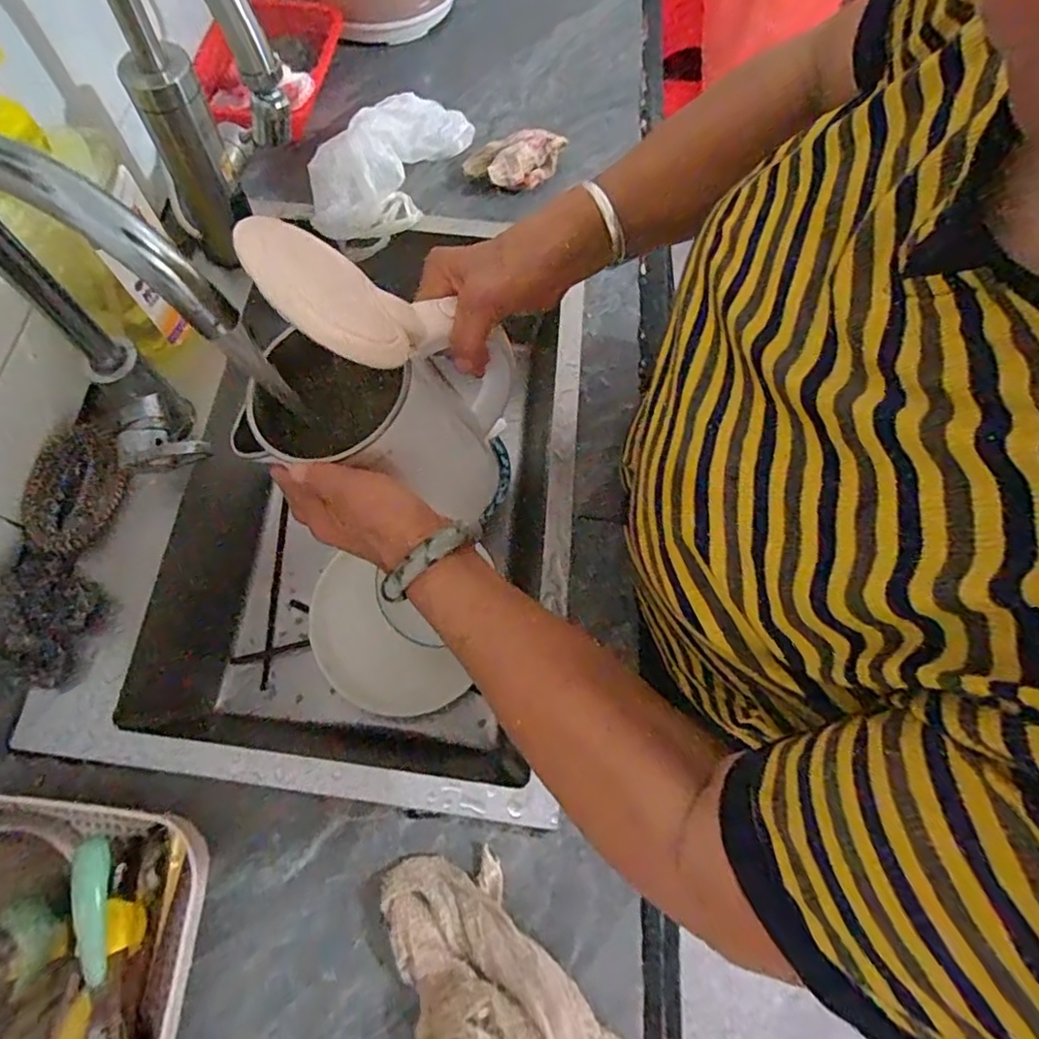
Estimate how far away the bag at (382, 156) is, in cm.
66.0
